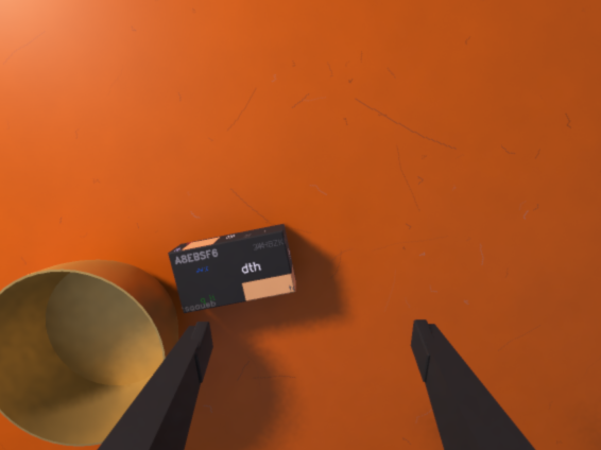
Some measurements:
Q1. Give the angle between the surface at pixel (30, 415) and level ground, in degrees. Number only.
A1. 88

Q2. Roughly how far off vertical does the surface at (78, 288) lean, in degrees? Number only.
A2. 90

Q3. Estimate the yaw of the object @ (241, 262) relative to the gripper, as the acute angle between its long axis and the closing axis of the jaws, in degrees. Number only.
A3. 10

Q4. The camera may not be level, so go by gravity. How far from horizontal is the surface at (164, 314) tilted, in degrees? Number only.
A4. 84

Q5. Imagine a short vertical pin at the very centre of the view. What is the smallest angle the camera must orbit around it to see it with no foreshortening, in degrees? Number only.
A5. 81

